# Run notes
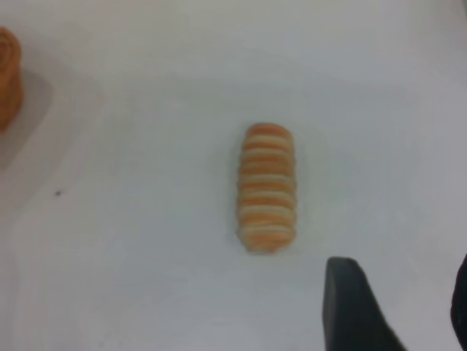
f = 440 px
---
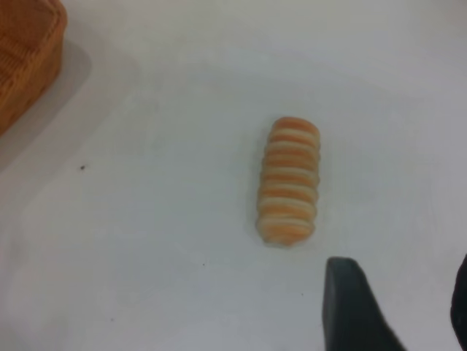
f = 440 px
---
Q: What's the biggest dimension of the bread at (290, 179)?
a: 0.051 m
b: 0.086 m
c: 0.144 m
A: c
